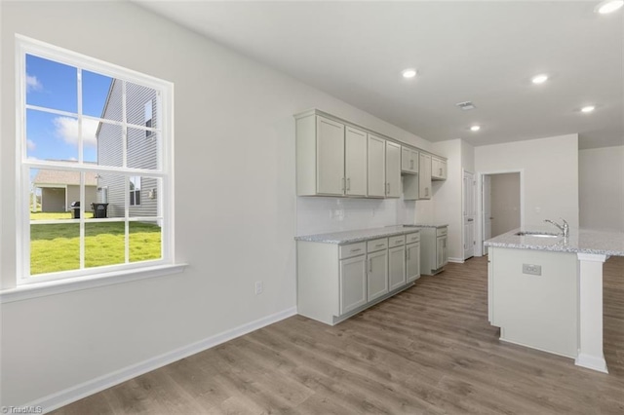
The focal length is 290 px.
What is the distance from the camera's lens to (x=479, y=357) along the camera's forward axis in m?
2.46

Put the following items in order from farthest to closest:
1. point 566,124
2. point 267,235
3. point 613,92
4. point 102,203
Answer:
point 566,124 > point 613,92 > point 267,235 > point 102,203

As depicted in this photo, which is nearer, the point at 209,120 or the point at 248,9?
the point at 248,9

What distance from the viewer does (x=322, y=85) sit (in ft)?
12.0

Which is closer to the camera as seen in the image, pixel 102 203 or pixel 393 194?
pixel 102 203

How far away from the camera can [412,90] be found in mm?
3785

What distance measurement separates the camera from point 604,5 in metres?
2.17

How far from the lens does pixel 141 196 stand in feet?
7.80

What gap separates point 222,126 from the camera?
9.05 ft

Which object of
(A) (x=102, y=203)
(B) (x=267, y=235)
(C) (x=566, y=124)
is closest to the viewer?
(A) (x=102, y=203)

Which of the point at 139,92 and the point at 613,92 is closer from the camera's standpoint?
the point at 139,92

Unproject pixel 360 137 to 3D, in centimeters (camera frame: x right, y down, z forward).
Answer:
(64, -93, 392)

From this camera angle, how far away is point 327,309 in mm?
3193

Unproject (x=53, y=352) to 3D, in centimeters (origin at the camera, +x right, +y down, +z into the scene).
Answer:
(-162, 91, 185)

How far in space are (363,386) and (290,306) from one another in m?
1.49

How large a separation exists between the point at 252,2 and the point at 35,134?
1707 mm

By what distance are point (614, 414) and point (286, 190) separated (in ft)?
9.90

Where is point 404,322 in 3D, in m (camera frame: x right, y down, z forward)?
(0.99, 1.25, 3.17)

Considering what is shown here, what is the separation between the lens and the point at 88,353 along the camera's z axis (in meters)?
1.98

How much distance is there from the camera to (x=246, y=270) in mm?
2959

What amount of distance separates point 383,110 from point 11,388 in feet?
15.8

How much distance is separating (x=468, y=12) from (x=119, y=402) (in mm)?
3721

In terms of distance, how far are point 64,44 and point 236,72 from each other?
1329mm
